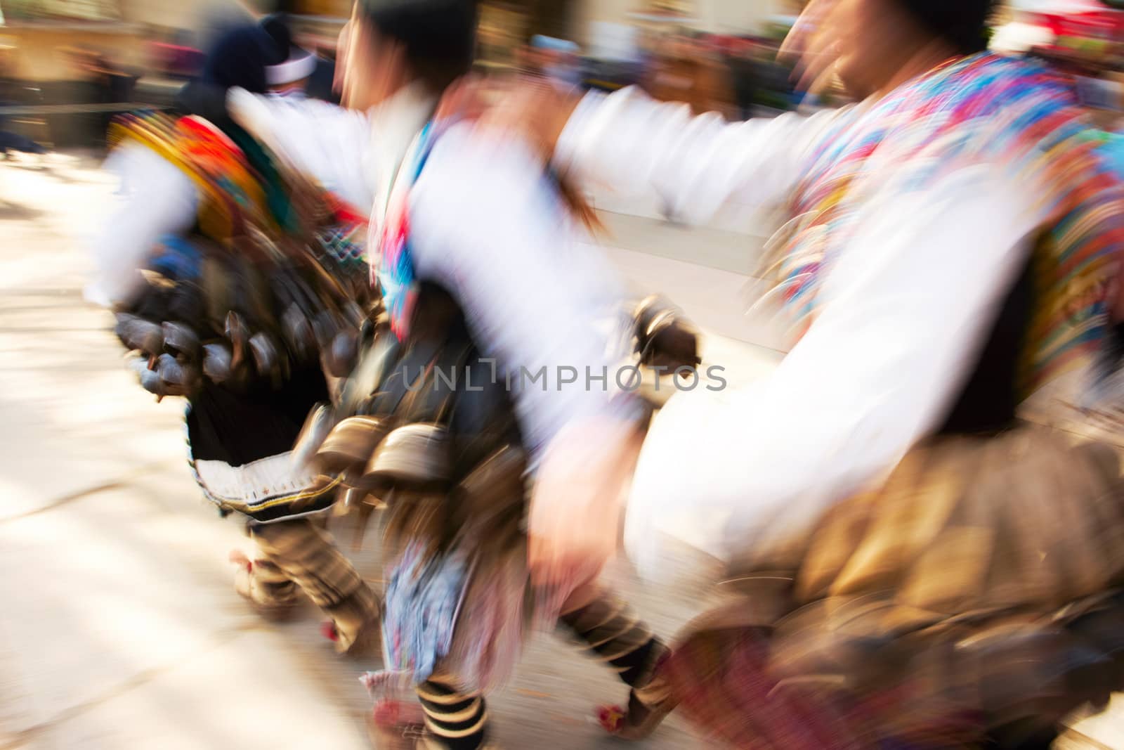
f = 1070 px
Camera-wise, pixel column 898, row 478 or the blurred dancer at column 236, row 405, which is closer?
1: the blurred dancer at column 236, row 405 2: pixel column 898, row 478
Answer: 2
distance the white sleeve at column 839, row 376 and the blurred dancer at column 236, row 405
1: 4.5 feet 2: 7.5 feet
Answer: 1
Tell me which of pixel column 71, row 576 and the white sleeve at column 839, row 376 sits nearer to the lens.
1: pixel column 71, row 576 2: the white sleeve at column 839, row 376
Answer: 2
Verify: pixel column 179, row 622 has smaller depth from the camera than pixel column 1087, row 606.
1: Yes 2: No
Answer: 2
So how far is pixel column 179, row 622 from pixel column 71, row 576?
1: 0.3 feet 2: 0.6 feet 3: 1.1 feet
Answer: 3
